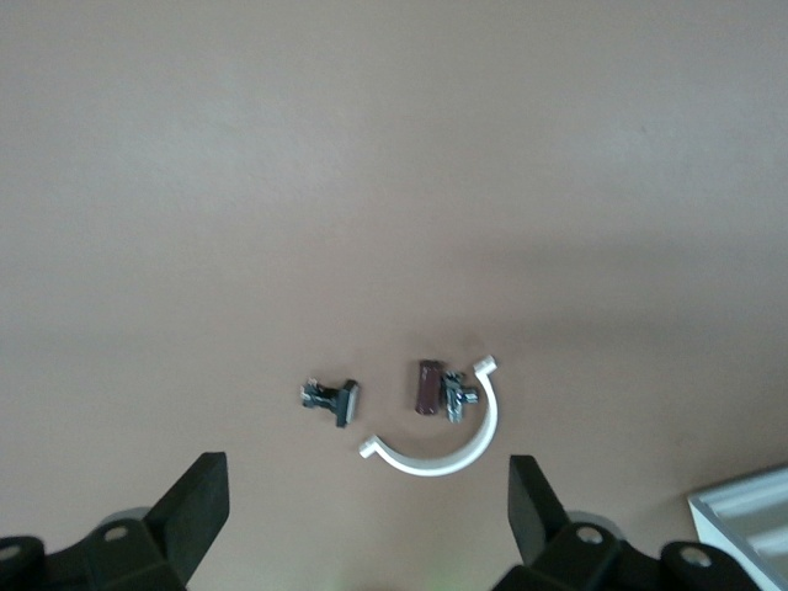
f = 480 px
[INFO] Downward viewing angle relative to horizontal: 78 deg
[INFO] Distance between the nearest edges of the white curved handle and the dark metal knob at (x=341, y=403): 38 mm
